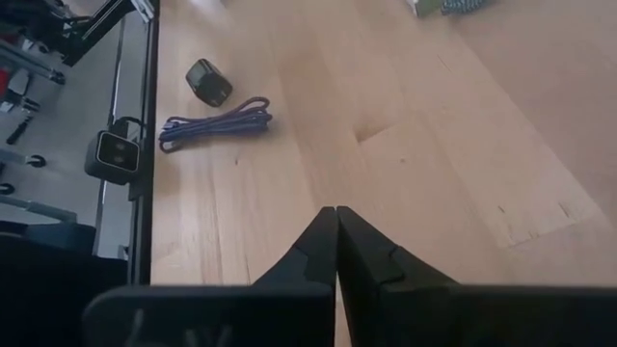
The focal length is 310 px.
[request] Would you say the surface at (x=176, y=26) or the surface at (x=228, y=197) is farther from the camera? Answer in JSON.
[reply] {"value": "surface at (x=176, y=26)"}
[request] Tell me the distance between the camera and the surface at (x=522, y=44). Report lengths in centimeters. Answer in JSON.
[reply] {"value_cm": 19.2}
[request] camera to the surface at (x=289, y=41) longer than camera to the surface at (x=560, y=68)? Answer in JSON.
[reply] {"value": true}
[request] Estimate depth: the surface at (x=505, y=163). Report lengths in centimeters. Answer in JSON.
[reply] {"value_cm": 17.3}
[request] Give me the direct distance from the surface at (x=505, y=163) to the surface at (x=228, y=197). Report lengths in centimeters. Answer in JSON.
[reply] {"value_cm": 21.0}
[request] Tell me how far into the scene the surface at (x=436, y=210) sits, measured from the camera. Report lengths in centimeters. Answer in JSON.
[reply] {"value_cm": 18.3}
